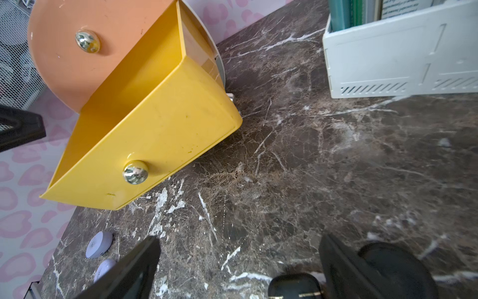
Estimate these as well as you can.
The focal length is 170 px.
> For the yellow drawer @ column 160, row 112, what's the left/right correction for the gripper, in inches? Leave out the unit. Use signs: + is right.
-2.5
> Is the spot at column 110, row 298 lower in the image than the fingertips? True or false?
True
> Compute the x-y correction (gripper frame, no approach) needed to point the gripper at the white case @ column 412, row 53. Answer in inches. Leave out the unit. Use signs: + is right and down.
(6.1, -3.7)
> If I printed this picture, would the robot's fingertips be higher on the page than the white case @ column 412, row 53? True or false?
False
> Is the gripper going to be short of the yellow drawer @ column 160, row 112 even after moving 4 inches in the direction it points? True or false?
False
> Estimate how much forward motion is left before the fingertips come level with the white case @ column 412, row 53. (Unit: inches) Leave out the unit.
4.3
